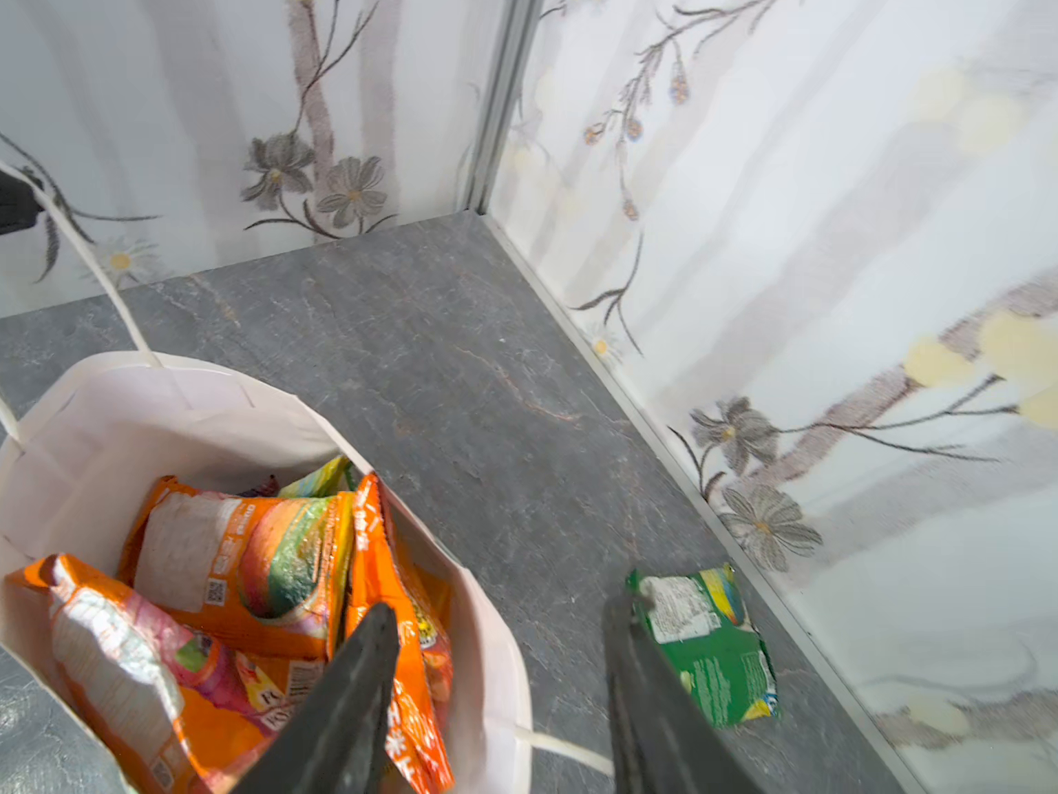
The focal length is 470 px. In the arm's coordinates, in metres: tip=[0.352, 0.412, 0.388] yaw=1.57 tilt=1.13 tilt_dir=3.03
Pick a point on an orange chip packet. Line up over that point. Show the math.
Orange chip packet: pixel (417, 752)
Where the gripper would land: (414, 694)
Offset right in the picture ≈ 0.003 m
Offset up in the picture ≈ -0.018 m
Picture right, in the arm's axes = (cos(yaw), sin(yaw)) = (cos(1.57), sin(1.57)) = (0.001, 1.000)
Picture up, in the arm's axes = (-sin(yaw), cos(yaw)) = (-1.000, 0.001)
Move = offset right · picture right + offset up · picture up = 0.003 · (0.001, 1.000) + (-0.018) · (-1.000, 0.001) = (0.018, 0.003) m
Target = tip + move = (0.352, 0.412) + (0.018, 0.003) = (0.370, 0.415) m
Length of the move = √(0.018² + 0.003²) = 0.018 m
Lined up to begin with (within 0.02 m)? 0.018 < 0.02, so yes
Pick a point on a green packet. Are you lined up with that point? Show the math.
Green packet: pixel (701, 629)
Where the gripper would land: (414, 694)
Offset right in the picture ≈ 0.288 m
Offset up in the picture ≈ 0.065 m
Picture right, in the arm's axes = (cos(yaw), sin(yaw)) = (cos(1.57), sin(1.57)) = (0.001, 1.000)
Picture up, in the arm's axes = (-sin(yaw), cos(yaw)) = (-1.000, 0.001)
Move = offset right · picture right + offset up · picture up = 0.288 · (0.001, 1.000) + 0.065 · (-1.000, 0.001) = (-0.065, 0.288) m
Target = tip + move = (0.352, 0.412) + (-0.065, 0.288) = (0.287, 0.700) m
Length of the move = √((-0.065)² + 0.288²) = 0.295 m
Lined up (within 0.02 m)? 0.295 ≥ 0.02, so no
